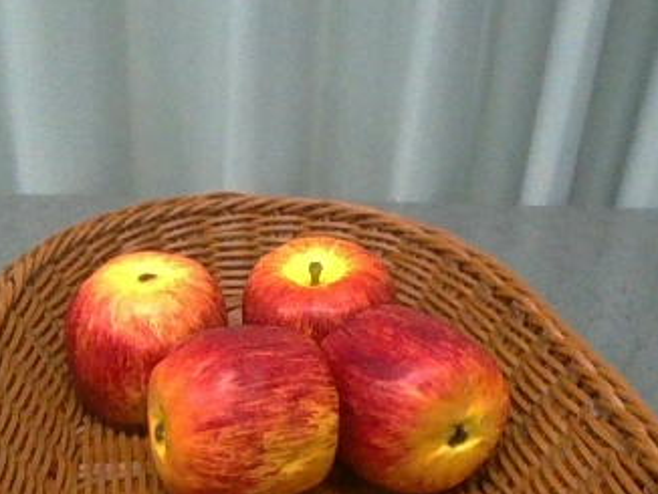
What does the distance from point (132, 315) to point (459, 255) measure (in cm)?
16.7

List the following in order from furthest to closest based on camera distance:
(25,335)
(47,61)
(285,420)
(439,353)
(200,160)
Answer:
(200,160) → (47,61) → (25,335) → (439,353) → (285,420)

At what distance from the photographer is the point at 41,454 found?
11.47 inches

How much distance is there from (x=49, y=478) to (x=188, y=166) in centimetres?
40.5

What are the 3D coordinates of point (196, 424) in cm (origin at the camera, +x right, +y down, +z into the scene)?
(-4.3, 5.8, 25.8)

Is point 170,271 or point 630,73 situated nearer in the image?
point 170,271

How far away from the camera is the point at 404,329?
0.975 feet

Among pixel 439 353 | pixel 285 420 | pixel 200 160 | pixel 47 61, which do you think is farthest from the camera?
pixel 200 160

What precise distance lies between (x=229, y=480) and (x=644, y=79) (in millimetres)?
541

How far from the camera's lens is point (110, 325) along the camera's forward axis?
0.309 metres

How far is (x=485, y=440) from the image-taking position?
0.300 meters

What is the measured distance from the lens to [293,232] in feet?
1.439

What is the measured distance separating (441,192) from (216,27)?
22.3 centimetres

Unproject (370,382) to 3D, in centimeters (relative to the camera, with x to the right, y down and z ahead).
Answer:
(1.4, 4.8, 28.4)

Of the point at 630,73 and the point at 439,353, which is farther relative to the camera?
the point at 630,73

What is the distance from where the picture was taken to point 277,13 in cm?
61.1

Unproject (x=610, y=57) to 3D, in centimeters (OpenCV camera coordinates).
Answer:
(21.4, -14.3, 66.8)

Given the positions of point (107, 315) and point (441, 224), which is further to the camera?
point (441, 224)

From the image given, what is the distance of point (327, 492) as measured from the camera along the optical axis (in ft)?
1.006

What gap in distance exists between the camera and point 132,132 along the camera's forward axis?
0.652m

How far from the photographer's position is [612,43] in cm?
66.3

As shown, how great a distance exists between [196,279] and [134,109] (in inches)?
13.94

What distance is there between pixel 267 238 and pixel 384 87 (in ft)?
0.827
